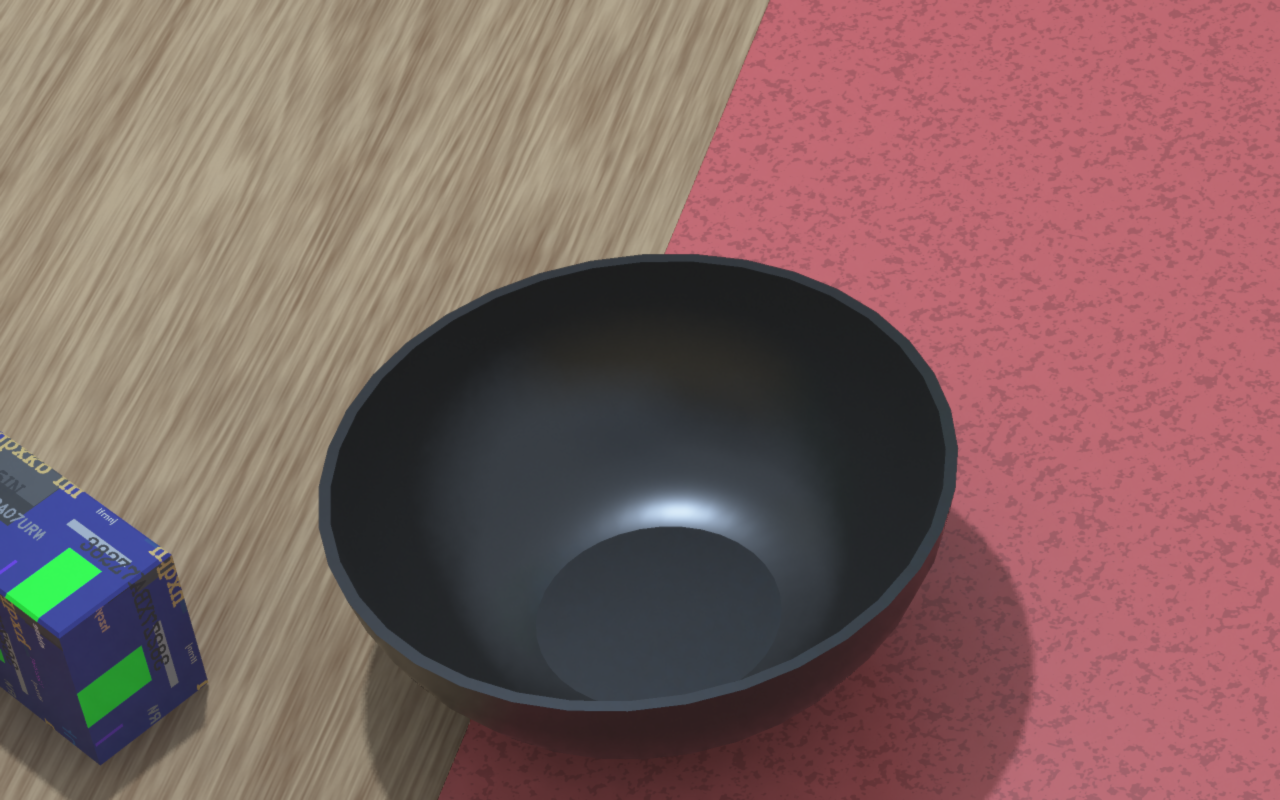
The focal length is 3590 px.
(1) Checking: how far is point <150, 344> from the bowl at <640, 501>? Answer in a sentence.
Solution: As the crow flies, point <150, 344> to the bowl at <640, 501> is 161 mm.
(2) Quick one: depth of the bowl at <640, 501>? Answer in a sentence.
Solution: The picture puts the bowl at <640, 501> at a depth of 930 mm.
(3) Report the point-to-point distance between point <764, 634> and point <389, 535>. Tell me briefly.
Solution: The distance separating point <764, 634> and point <389, 535> is roughly 97 mm.
(4) Any idea how far point <882, 405> is from point <732, 354>? Tell me briefly.
Solution: Going straight from point <882, 405> to point <732, 354> covers 48 mm.
